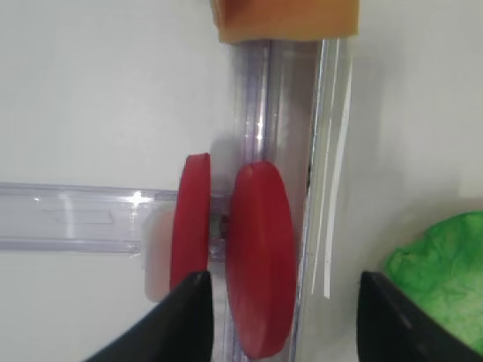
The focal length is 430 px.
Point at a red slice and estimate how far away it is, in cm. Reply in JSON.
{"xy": [261, 266], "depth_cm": 15.6}
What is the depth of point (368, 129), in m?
0.222
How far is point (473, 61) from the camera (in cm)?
22.0
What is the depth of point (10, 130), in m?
0.205
